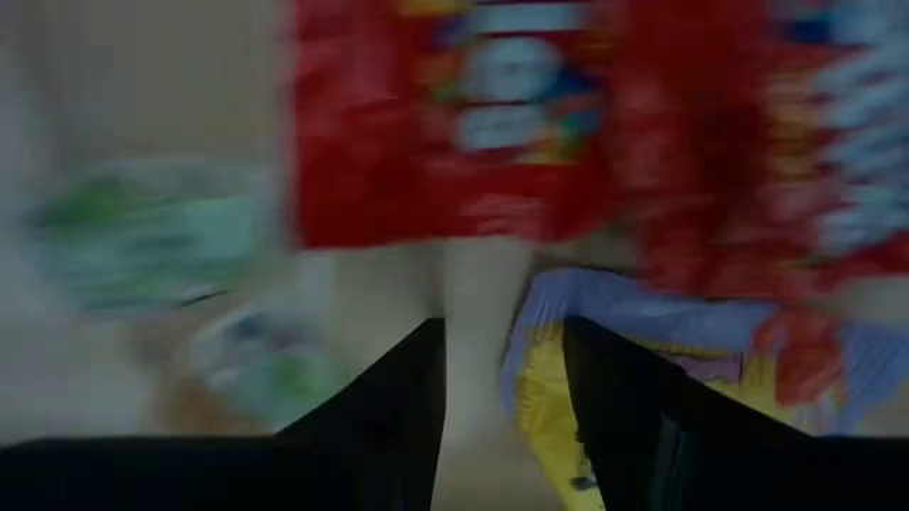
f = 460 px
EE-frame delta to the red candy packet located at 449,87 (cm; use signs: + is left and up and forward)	[1.1, 5.6, -2.2]
